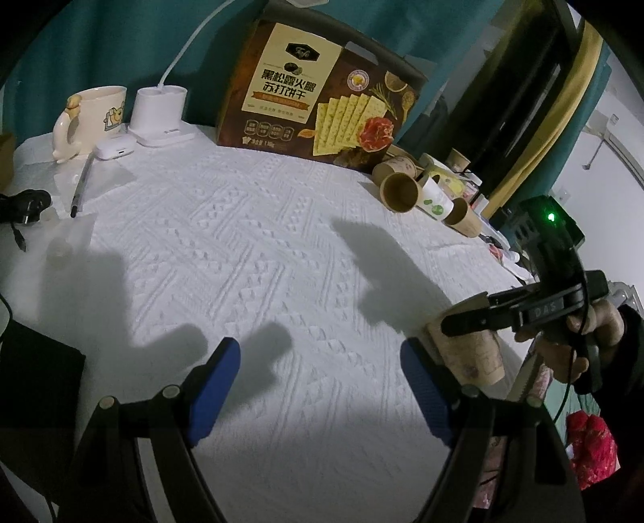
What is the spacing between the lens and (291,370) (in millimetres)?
160

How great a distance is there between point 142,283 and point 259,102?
304 millimetres

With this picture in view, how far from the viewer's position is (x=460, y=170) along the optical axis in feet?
2.082

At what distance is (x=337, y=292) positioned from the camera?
0.228 m

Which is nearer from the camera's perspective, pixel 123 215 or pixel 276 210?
pixel 123 215

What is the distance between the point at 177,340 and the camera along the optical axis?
137 mm

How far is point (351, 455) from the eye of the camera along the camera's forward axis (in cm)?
13.4

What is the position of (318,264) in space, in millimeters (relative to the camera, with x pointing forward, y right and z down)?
(242, -1, -10)

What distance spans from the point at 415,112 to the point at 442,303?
492 millimetres

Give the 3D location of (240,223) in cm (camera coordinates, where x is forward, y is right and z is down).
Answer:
(23.3, -7.8, -5.1)

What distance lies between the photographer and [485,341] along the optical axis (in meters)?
0.179

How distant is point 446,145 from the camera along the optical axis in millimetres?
1102

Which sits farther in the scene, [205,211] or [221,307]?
[205,211]

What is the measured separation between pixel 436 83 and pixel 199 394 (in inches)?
26.72

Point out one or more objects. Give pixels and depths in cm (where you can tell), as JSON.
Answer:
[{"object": "cup", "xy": [475, 358], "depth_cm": 18.2}, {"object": "pen", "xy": [80, 189]}, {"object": "cracker box", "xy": [322, 101], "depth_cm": 32.7}, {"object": "cream mug", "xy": [92, 117]}]

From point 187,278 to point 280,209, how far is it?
142 mm

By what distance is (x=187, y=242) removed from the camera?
189mm

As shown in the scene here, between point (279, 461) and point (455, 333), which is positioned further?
point (455, 333)
